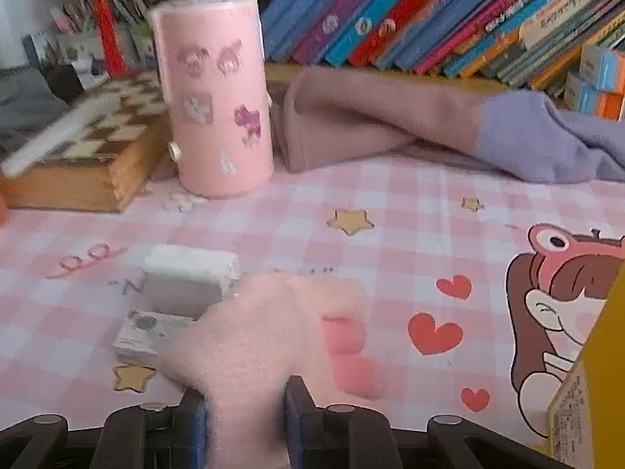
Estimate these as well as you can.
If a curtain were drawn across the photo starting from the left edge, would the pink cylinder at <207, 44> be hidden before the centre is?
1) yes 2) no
1)
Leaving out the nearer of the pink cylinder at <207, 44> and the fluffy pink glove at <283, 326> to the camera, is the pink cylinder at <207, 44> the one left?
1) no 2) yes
2)
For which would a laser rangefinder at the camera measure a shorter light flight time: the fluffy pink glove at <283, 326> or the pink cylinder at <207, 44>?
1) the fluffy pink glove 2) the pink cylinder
1)
